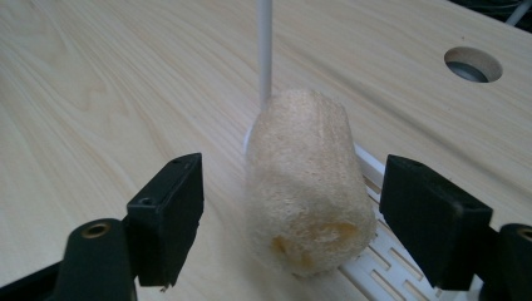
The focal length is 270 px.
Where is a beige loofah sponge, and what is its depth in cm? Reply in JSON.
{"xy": [311, 216], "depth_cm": 11.2}
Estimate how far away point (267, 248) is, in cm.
12.7
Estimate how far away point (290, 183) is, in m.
0.118
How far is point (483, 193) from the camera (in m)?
0.181
